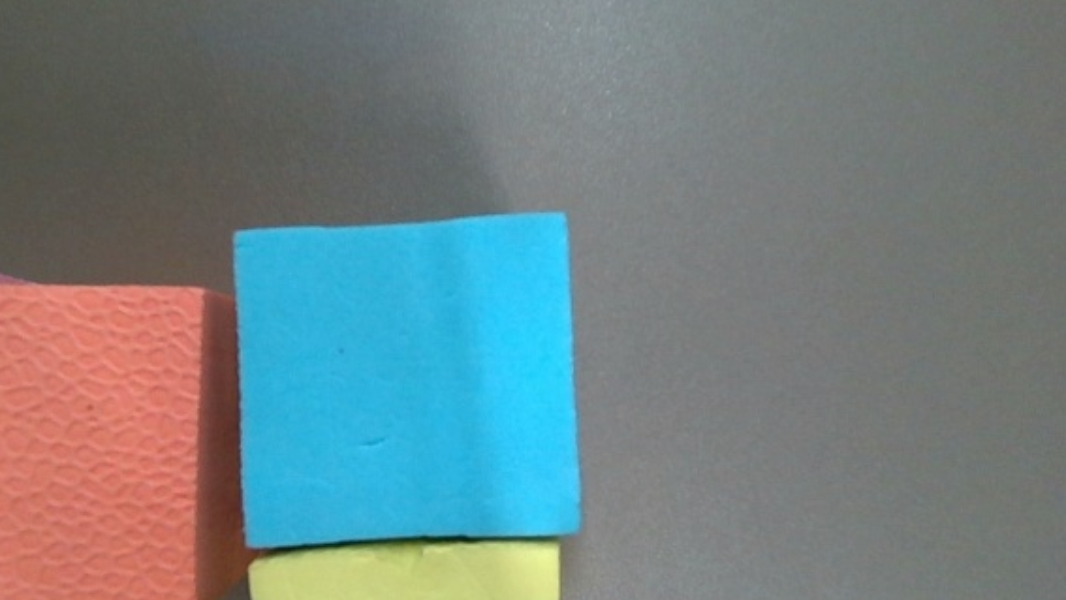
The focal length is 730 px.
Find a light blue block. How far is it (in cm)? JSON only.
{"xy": [408, 348], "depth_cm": 13.2}
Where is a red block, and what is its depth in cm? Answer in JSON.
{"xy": [61, 463], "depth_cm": 13.0}
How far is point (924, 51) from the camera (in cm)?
19.2
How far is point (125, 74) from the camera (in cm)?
19.4
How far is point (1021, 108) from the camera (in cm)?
19.2
